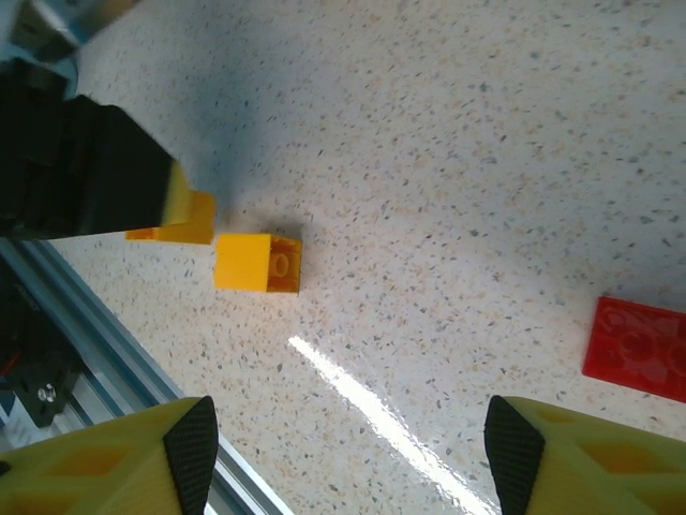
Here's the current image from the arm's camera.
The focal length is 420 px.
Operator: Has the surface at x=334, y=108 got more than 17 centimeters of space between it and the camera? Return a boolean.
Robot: True
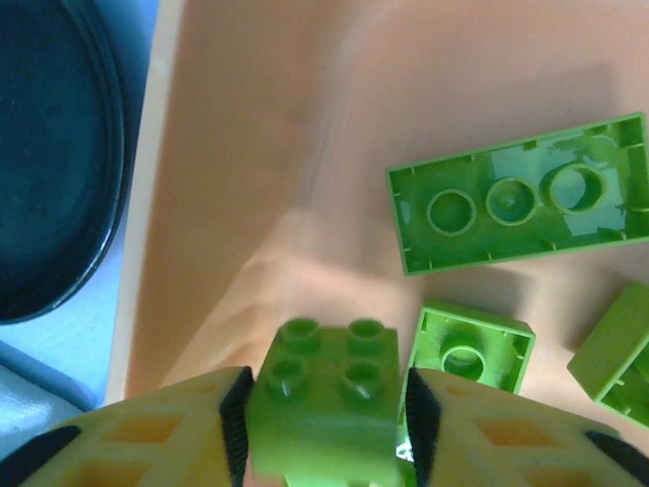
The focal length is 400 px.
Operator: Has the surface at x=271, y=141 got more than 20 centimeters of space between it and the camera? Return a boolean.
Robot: False
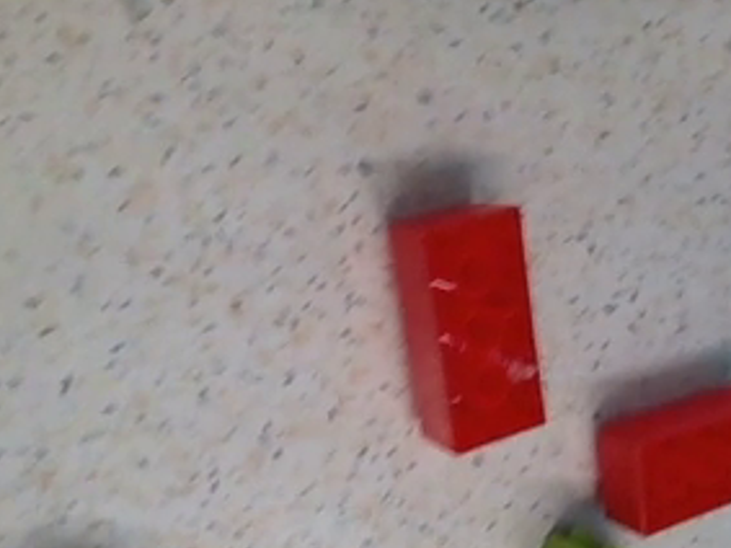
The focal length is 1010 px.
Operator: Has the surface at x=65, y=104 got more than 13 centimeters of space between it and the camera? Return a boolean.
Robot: True
